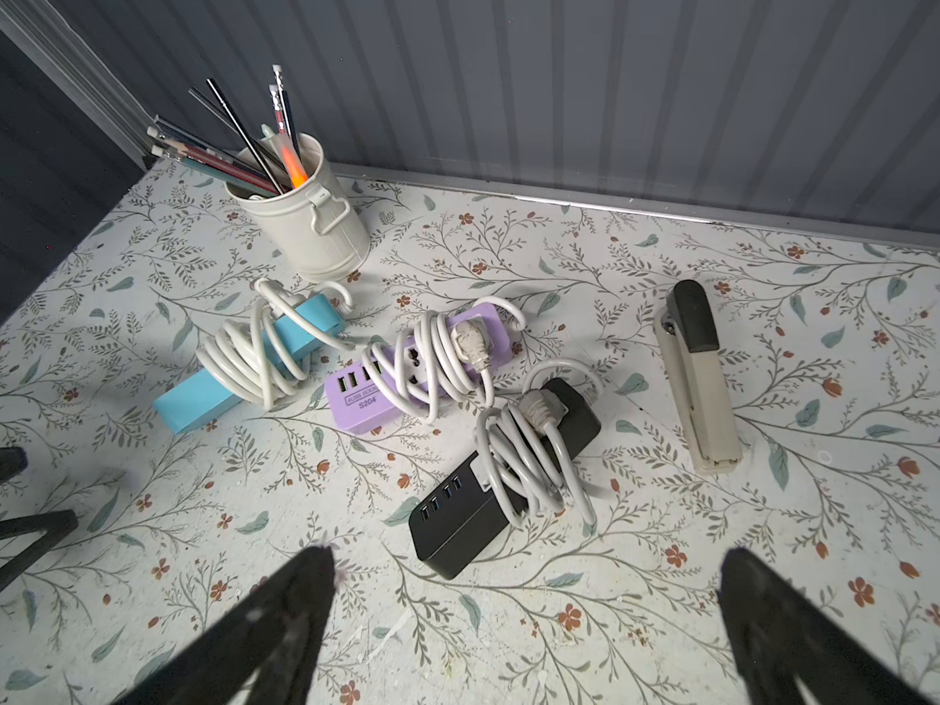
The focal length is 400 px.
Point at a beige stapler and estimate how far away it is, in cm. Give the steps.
Position in the image: (682, 322)
Endpoints: (671, 386), (721, 372)
Size in the image = sqrt((721 - 671)**2 + (386 - 372)**2) = 52 px
Actual size ~ 4.5 cm
Distance = focal length * actual size / size in the image = 400 * 4.5 / 52 = 34.6 cm
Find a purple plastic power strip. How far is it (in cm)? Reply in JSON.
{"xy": [364, 411], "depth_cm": 32.8}
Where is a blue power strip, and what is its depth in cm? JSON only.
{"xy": [198, 401], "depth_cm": 33.5}
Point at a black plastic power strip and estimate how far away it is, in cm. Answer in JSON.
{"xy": [458, 519], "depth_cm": 28.1}
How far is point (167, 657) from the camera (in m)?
0.301
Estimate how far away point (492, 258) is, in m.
0.452
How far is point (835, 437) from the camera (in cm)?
33.3
